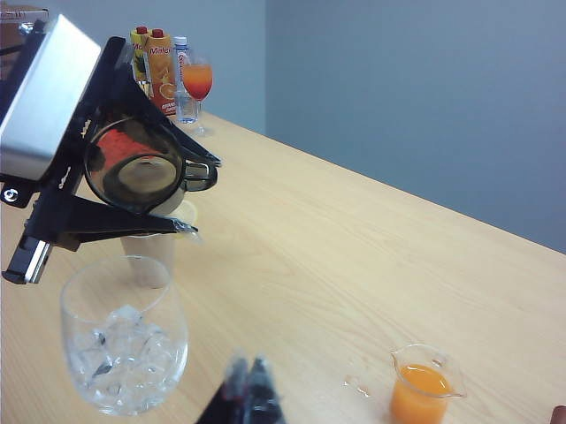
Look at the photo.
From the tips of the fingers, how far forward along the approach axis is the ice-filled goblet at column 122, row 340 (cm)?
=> 11.0 centimetres.
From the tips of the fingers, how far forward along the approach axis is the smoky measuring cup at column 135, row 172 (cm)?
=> 17.1 centimetres.
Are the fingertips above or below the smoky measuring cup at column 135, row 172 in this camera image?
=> Below.
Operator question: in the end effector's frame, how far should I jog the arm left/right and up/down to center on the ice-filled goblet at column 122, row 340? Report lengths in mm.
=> Left by 97 millimetres and down by 121 millimetres.
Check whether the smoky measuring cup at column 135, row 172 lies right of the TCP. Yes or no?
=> No.
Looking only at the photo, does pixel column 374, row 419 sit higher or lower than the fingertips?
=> Lower.
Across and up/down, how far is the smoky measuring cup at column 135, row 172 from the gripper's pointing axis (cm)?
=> Left by 9.3 centimetres and down by 3.3 centimetres.
